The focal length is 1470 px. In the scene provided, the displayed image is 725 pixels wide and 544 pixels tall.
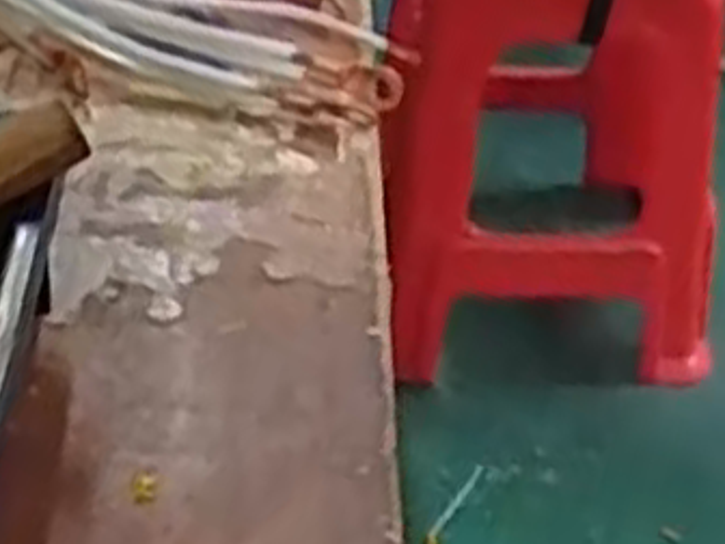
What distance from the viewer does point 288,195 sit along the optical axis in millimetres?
605

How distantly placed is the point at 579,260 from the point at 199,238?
0.821 metres

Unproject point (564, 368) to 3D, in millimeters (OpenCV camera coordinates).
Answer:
(211, 101, 1538)

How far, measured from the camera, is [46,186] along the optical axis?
48.8 centimetres

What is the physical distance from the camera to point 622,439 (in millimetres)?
1394

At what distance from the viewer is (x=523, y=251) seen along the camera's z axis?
1376mm

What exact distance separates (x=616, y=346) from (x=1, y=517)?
1113 millimetres

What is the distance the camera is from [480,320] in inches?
58.06

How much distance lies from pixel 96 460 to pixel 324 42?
282 millimetres

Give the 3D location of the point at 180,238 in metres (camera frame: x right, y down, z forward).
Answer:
(-0.071, -0.013, 0.574)

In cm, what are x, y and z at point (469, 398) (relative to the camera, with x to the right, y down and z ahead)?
(10.5, 12.4, 144.7)

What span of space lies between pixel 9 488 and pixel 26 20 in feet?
0.953

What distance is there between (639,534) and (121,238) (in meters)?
0.870

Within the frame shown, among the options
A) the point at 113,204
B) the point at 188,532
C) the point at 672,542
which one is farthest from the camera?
the point at 672,542

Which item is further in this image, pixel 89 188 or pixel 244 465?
pixel 89 188

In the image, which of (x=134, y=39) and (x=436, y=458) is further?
(x=436, y=458)

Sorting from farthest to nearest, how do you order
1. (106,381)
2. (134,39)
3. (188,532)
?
(134,39), (106,381), (188,532)

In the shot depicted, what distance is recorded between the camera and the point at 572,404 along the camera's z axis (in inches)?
56.83

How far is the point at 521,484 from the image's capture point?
1.390 m

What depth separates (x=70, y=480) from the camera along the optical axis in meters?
0.470

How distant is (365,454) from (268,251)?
0.116 meters

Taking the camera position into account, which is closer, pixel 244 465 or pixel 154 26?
pixel 244 465

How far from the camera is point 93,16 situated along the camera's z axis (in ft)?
2.219
